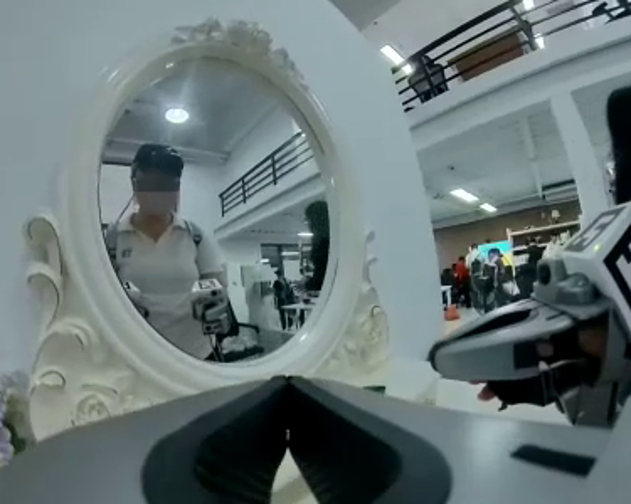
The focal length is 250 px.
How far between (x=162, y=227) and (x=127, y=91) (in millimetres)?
211

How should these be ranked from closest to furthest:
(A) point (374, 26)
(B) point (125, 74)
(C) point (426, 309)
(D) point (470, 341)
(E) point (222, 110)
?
(D) point (470, 341) → (B) point (125, 74) → (E) point (222, 110) → (C) point (426, 309) → (A) point (374, 26)

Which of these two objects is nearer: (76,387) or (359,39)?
(76,387)

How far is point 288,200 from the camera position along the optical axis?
1.676ft

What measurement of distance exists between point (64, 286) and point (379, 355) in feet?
1.91

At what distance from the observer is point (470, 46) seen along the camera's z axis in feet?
8.13

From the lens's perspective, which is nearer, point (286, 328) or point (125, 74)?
point (125, 74)

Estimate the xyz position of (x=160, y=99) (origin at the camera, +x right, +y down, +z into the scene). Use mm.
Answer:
(-249, -255, 334)

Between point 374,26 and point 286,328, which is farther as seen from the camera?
point 374,26

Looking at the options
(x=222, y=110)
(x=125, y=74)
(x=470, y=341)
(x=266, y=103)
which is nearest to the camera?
(x=470, y=341)

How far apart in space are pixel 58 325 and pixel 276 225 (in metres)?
0.38

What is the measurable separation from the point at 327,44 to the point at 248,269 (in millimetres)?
757

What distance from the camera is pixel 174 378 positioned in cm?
26.2

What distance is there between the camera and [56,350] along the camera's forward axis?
18.1 centimetres

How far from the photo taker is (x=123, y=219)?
0.927ft

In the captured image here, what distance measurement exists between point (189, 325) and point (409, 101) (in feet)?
12.49

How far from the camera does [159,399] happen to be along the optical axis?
255 millimetres

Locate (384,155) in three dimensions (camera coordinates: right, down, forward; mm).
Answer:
(222, -305, 773)

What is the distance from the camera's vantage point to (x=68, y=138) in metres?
0.21

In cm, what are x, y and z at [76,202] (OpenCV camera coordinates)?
(-27.4, -5.8, 21.6)

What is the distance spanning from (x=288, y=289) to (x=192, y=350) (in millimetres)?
210

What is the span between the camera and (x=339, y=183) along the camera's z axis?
1.877ft

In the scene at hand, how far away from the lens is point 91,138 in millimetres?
232
